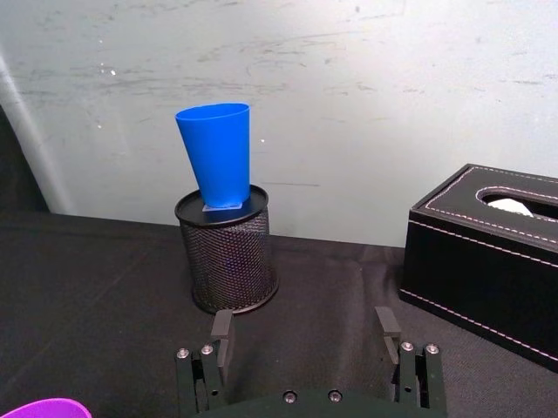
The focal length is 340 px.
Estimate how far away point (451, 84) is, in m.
0.526
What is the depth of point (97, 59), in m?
0.715
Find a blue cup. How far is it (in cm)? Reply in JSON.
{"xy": [214, 130], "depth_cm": 26.9}
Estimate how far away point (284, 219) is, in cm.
75.3
